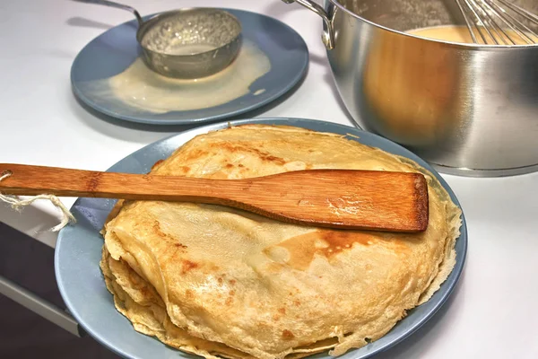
Looking at this photo, what's the depth of the small blue plate near x=91, y=244? In inches, please. Just the number. -> 23.2
Find the depth of the blue ceramic plate near x=128, y=50. In inches, please. Just the number. -> 33.8
Can you tell how far the spot at x=379, y=114 is from the camera? In inches, please. Just the number. -> 25.8
Need depth of the spot at x=381, y=201 from the camera. In inches, please. Just the number. -> 21.3
